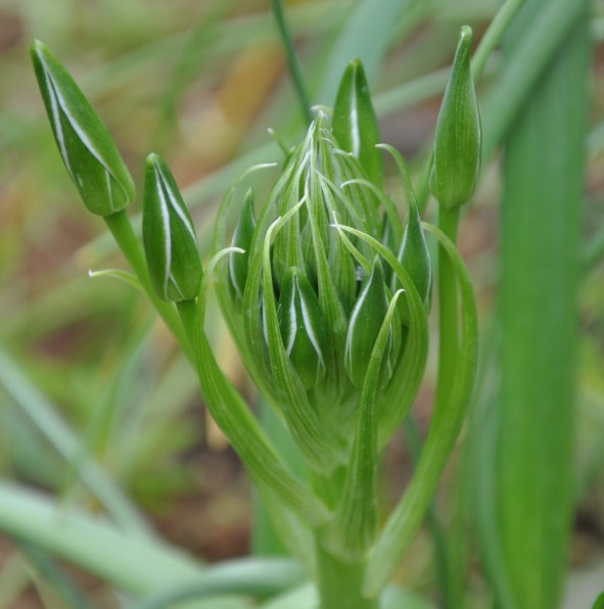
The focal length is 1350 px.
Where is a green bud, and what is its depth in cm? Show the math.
Location: (457, 132)
Endpoints: (451, 207), (465, 26)
Size in the image = √((465 − 451)² + (207 − 26)²) = 182 px
True size ≈ 1.8 cm
Distance from the camera = focal length × true size ÷ size in the image = 1350 × 1.8 ÷ 182 = 13.4 cm
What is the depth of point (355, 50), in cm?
18.2
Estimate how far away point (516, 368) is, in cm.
18.4
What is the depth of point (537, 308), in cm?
18.2
